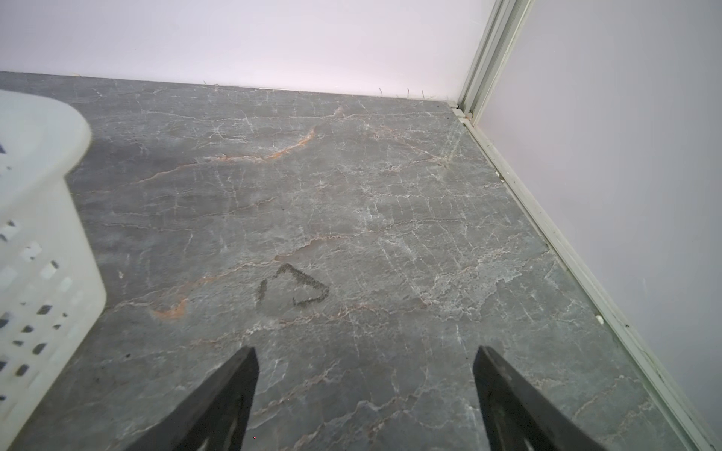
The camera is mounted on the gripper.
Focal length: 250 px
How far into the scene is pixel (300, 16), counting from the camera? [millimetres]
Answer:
342 mm
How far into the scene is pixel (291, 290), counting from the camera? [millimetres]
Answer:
178 mm
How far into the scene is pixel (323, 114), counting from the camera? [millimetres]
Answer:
336 mm
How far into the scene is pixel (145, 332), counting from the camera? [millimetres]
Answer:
148 mm
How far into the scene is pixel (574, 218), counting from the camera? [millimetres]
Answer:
295 mm
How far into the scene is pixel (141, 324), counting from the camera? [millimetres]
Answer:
151 mm
